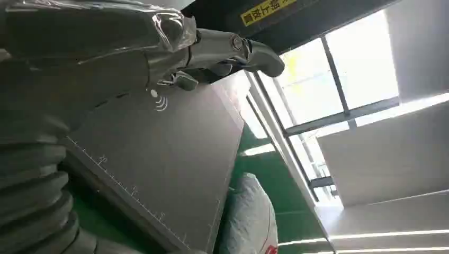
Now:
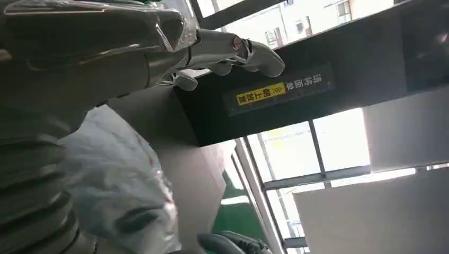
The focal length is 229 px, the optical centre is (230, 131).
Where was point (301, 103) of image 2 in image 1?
[317, 10]
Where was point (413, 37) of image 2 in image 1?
out of view
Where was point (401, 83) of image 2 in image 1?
out of view
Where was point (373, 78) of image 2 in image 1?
out of view
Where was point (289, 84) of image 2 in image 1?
out of view
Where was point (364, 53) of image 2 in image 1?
out of view
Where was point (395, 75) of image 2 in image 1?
out of view
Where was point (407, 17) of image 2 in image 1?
out of view
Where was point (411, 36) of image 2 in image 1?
out of view
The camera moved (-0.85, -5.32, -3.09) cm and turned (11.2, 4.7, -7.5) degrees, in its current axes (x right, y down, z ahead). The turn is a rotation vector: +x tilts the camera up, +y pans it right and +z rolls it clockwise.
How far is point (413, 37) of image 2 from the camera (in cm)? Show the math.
Same point in image 1: out of view, so can't triangulate
Estimated depth ≈ 38.8 cm
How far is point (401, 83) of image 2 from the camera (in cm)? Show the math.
Same point in image 1: out of view, so can't triangulate
Estimated depth ≈ 41.5 cm
